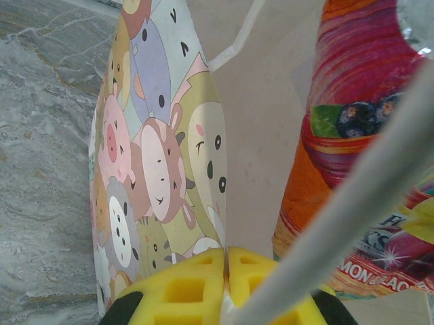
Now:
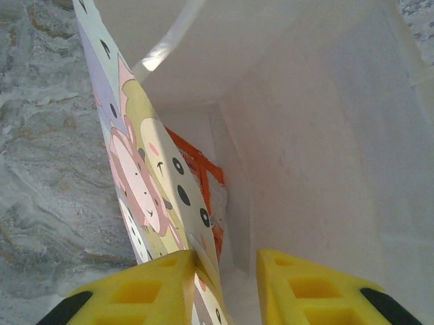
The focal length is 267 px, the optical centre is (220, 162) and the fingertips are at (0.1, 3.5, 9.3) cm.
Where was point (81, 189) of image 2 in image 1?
[17, 226]
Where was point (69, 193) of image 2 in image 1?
[2, 232]
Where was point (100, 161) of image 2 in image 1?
[38, 192]
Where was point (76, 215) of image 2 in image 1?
[13, 256]
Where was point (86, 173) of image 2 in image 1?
[22, 207]
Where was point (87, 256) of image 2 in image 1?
[30, 301]
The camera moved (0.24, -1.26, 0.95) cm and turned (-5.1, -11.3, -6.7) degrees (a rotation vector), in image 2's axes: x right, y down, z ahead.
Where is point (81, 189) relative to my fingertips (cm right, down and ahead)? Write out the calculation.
In image 1: (17, 226)
Lens distortion: small
With the camera's turn undone = (17, 226) rotated by (5.1, 11.3, 6.7) degrees = (88, 177)
Parallax in y = 177 - 189 = -12 px
Pixels from centre = 177 - 162 = 15 px
Depth = (focal length * move down - pixels from centre * move ahead) / parallax = (267 * (-1.26) - 15 * 0.95) / (-12) = (-336.42 - 14.25) / (-12) = -350.67 / (-12) = 29.2 cm
Right of the camera = (x - centre x) * depth / focal length = (81 - 220) * 29.2 / 267 = -15.2 cm
Down from the camera = (y - centre y) * depth / focal length = (189 - 162) * 29.2 / 267 = 3.0 cm
From the fingertips = (right, down, depth) - fingertips = (-15.2, 3.0, 29.2) - (0.1, 3.5, 9.3) = (-15.3, -0.5, 19.9) cm
Would the fingertips close on that exact spot? no
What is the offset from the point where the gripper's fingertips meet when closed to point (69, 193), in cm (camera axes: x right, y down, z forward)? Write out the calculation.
In image 1: (2, 232)
Lens distortion: small
With the camera's turn undone = (2, 232) rotated by (5.1, 11.3, 6.7) degrees = (76, 181)
Parallax in y = 181 - 193 = -12 px
Pixels from centre = 181 - 162 = 19 px
Depth = (focal length * move down - pixels from centre * move ahead) / parallax = (267 * (-1.26) - 19 * 0.95) / (-12) = (-336.42 - 18.05) / (-12) = -354.47 / (-12) = 29.5 cm
Right of the camera = (x - centre x) * depth / focal length = (69 - 220) * 29.5 / 267 = -16.7 cm
Down from the camera = (y - centre y) * depth / focal length = (193 - 162) * 29.5 / 267 = 3.4 cm
From the fingertips = (right, down, depth) - fingertips = (-16.7, 3.4, 29.5) - (0.1, 3.5, 9.3) = (-16.8, -0.1, 20.2) cm
Would the fingertips close on that exact spot? no
